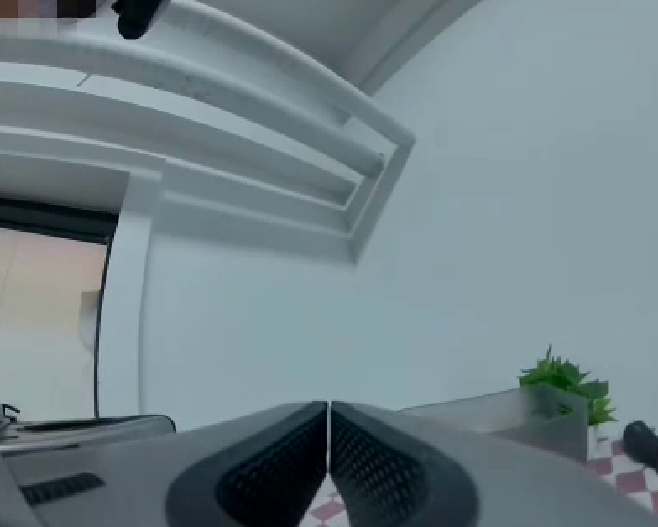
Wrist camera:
Operator: closer one? the spot at pixel <301, 66> / the spot at pixel <361, 336>
Use a full sentence.
Robot: Of the spot at pixel <301, 66> and the spot at pixel <361, 336>, the one in front from the camera's view is the spot at pixel <301, 66>.
Operator: Next: the spot at pixel <141, 328> or the spot at pixel <375, 341>, which is closer to the camera? Use a full sentence.
Robot: Comparing the spot at pixel <141, 328> and the spot at pixel <375, 341>, the smaller distance from the camera belongs to the spot at pixel <141, 328>.
Operator: Estimate the distance from the camera to the spot at pixel <343, 294>. Report lengths in cm. Round it. Use a full sentence.
Robot: The camera depth at the spot at pixel <343, 294> is 112 cm.
Operator: Along the viewing direction, how far away is the spot at pixel <430, 370>? Report lengths in cm. Round it. Use a full sentence.
Robot: The spot at pixel <430, 370> lies at roughly 84 cm from the camera.
